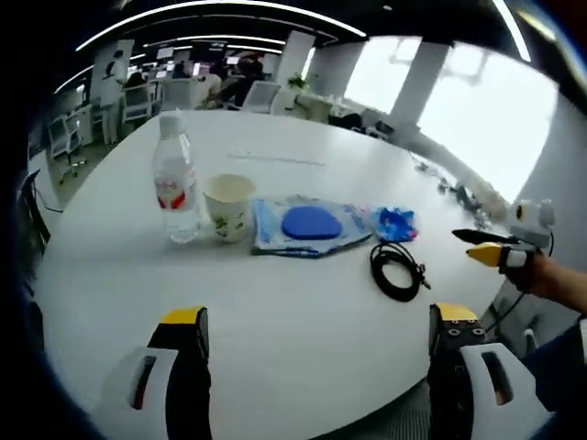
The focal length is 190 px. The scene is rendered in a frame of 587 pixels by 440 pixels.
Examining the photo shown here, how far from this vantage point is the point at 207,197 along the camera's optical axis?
0.685 ft

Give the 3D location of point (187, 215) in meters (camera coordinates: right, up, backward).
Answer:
(-0.161, 0.013, -0.214)

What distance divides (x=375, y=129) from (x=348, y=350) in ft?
8.673

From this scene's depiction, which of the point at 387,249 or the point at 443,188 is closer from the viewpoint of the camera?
the point at 387,249

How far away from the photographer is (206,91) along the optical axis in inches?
59.42

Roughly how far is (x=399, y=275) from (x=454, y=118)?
2.617 metres

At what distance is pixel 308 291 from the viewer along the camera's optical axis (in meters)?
0.250

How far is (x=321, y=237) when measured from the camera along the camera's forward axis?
0.322 m

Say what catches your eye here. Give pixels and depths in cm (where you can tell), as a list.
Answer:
- water bottle (174,188)
- pouch (396,224): 41.7 cm
- paper cup (228,207): 21.8 cm

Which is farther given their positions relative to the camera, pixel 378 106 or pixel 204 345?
pixel 378 106

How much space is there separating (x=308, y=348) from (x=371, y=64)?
4.447 meters

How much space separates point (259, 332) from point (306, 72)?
5.691 meters

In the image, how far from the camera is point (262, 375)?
6.05 inches

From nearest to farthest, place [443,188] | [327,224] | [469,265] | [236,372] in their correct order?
[236,372] → [327,224] → [469,265] → [443,188]

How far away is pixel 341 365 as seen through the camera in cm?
18.3

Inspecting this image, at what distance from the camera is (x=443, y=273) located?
356mm

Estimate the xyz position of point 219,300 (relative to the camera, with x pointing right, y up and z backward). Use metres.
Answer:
(-0.111, -0.088, -0.202)

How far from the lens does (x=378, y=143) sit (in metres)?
1.119
